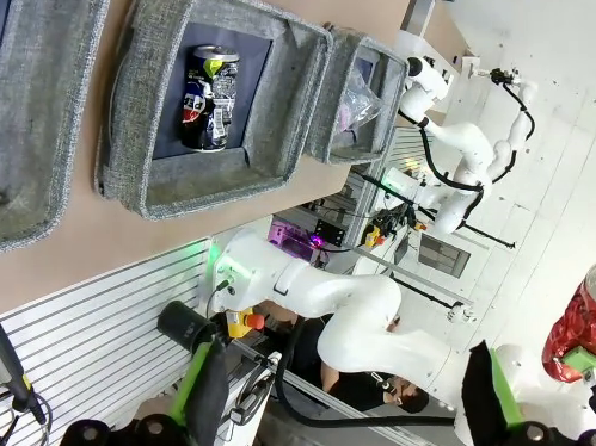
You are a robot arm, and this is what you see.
[request] Which has the lower depth value, the point at (x=246, y=54) or the point at (x=564, y=378)?
A. the point at (x=246, y=54) B. the point at (x=564, y=378)
[reply] B
[request] I need the actual distance from the point at (x=192, y=203) to the point at (x=315, y=230), not the on-screen one.
A. 6.840 m B. 3.375 m C. 1.666 m D. 13.863 m
[reply] C
[request] Need depth of the point at (x=492, y=94) from the camera.
A. 1.059 m B. 2.943 m C. 1.765 m
[reply] B
[request] Of the two, the point at (x=315, y=230) and the point at (x=546, y=166), which one is farther back?
A. the point at (x=546, y=166) B. the point at (x=315, y=230)
[reply] A
[request] What distance is there between the point at (x=492, y=94) and the point at (x=246, y=54)?
A. 2.960 m B. 4.399 m C. 6.537 m
[reply] A
